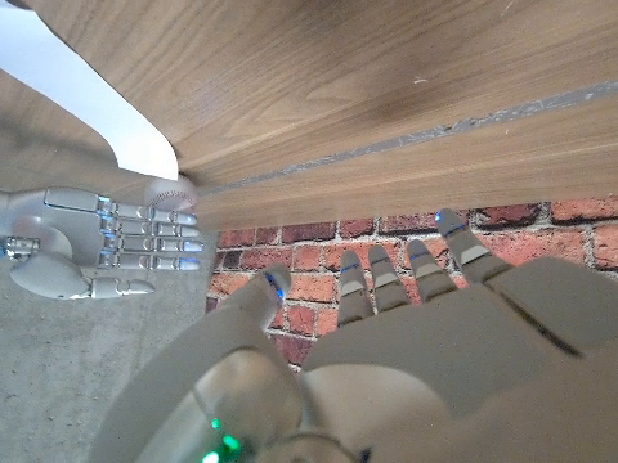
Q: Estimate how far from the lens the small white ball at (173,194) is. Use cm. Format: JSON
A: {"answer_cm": 46}
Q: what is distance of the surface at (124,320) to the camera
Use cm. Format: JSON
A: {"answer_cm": 84}
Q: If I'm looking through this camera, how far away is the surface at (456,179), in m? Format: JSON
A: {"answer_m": 0.37}
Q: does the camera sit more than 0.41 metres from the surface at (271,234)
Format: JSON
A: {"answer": true}
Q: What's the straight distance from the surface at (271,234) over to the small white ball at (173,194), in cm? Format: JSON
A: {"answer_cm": 39}
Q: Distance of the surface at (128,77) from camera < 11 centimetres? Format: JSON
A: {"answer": false}
